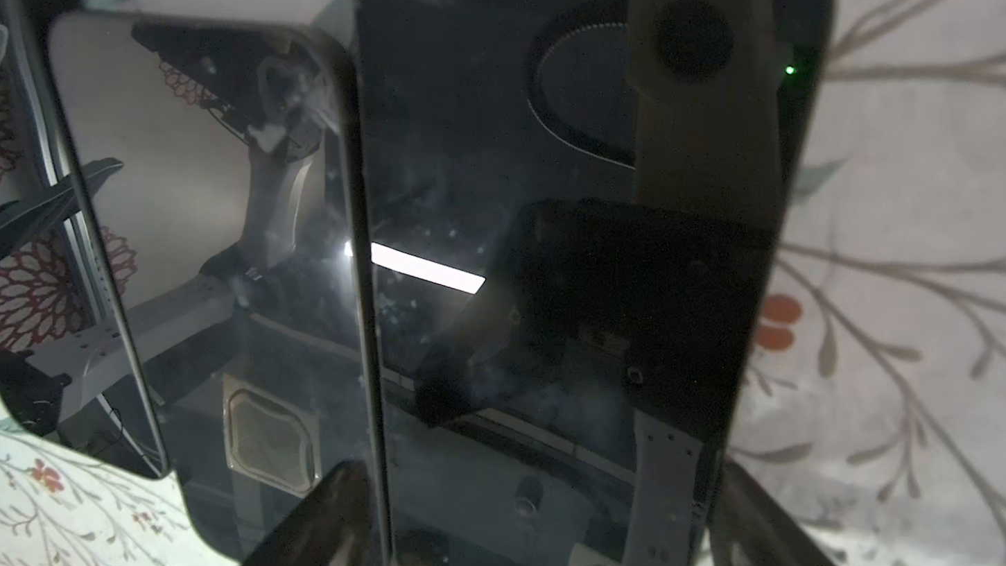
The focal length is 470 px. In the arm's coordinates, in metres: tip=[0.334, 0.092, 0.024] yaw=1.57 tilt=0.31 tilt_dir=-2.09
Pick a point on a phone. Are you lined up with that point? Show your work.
Phone: pixel (591, 57)
Going straight down, the gripper lands at: (537, 476)
Error right in the picture ≈ 0.009 m
Error up in the picture ≈ 0.078 m
Picture right, in the arm's axes = (cos(yaw), sin(yaw)) = (cos(1.57), sin(1.57)) = (0.001, 1.000)
Picture up, in the arm's axes = (-sin(yaw), cos(yaw)) = (-1.000, 0.001)
Move = error right · picture right + error up · picture up = 0.009 · (0.001, 1.000) + 0.078 · (-1.000, 0.001) = (-0.078, 0.009) m
Goal = tip + move = (0.334, 0.092) + (-0.078, 0.009) = (0.256, 0.101) m
Length of the move = √((-0.078)² + 0.009²) = 0.079 m
Lined up (within 0.02 m)? 0.079 ≥ 0.02, so no
